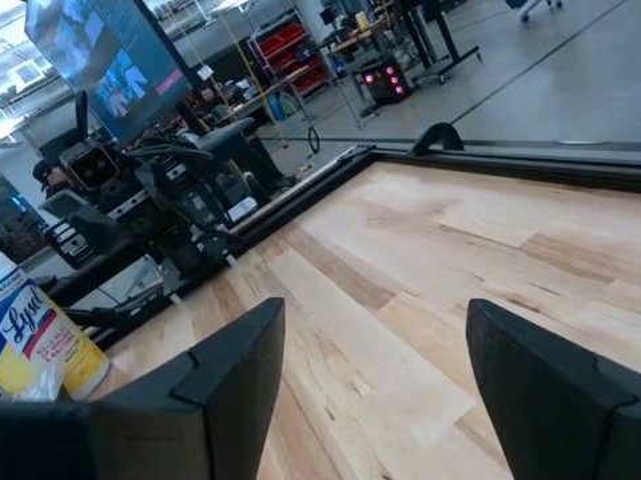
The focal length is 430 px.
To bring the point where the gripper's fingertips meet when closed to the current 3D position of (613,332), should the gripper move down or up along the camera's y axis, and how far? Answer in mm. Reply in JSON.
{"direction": "down", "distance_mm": 38}

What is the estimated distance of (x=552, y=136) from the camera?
243.1 cm

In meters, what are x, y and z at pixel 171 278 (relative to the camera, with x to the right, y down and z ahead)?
(-0.245, 0.063, 0.722)

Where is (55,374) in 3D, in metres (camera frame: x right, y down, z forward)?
(-0.297, 0.150, 0.491)

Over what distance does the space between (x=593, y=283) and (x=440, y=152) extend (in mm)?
364

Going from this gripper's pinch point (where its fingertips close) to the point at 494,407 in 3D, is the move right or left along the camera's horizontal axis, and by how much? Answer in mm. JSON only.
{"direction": "right", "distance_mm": 22}

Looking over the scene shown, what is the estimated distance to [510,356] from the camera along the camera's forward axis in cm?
8.2

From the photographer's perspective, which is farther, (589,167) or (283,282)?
(283,282)

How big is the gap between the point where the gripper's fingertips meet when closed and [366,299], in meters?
0.325

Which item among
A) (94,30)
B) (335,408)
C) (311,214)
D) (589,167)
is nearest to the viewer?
(335,408)

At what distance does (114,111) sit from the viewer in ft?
4.112

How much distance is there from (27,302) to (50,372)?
106 millimetres

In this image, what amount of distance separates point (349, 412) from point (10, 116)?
18.547ft

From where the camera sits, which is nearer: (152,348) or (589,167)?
(589,167)

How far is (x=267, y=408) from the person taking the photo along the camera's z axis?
0.091m

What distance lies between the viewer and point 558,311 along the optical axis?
293mm

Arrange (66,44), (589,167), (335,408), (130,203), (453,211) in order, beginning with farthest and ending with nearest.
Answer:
(66,44)
(130,203)
(453,211)
(589,167)
(335,408)

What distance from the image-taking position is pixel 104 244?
0.513 metres

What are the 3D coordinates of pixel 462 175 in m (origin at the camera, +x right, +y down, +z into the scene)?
(0.184, -0.084, 0.553)

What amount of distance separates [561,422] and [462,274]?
1.083ft

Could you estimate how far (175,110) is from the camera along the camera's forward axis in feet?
3.469

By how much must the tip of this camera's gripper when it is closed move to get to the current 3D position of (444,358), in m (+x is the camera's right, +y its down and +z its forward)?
(0.076, 0.067, 0.205)

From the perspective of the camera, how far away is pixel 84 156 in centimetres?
52.1

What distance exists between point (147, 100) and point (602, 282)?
107.2 cm

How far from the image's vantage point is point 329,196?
75.4cm

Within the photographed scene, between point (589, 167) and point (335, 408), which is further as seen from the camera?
point (589, 167)

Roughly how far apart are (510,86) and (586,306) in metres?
3.713
